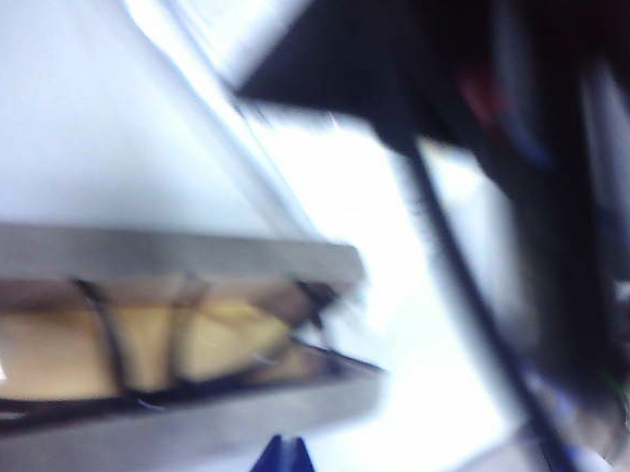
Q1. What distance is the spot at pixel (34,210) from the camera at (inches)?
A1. 7.1 inches.

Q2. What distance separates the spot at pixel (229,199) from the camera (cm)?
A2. 22.3 centimeters.

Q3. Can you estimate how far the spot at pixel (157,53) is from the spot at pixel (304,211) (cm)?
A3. 9.5 centimeters.

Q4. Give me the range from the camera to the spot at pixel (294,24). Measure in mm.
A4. 122 millimeters.

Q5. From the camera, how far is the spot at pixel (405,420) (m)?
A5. 0.251 meters.

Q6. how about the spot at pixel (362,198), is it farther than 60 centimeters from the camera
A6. No.

